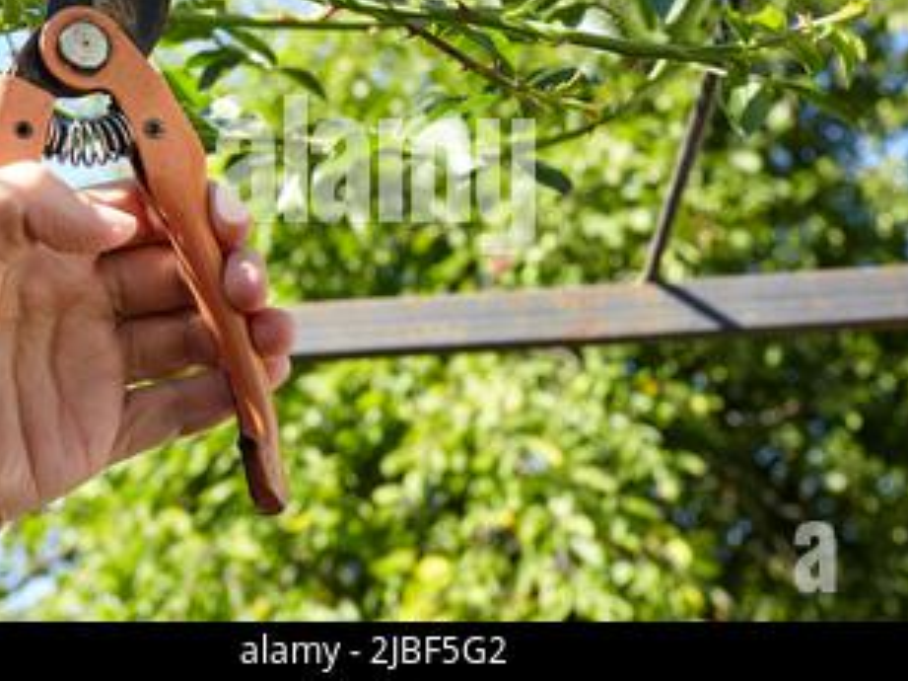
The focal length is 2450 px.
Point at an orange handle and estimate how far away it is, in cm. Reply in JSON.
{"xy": [187, 229], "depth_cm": 66.0}
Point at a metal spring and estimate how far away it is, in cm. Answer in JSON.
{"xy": [90, 140], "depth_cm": 65.2}
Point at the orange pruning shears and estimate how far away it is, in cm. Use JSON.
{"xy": [128, 128], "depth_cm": 65.4}
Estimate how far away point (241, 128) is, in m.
0.828
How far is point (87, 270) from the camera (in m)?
0.695
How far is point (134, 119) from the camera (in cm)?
65.3
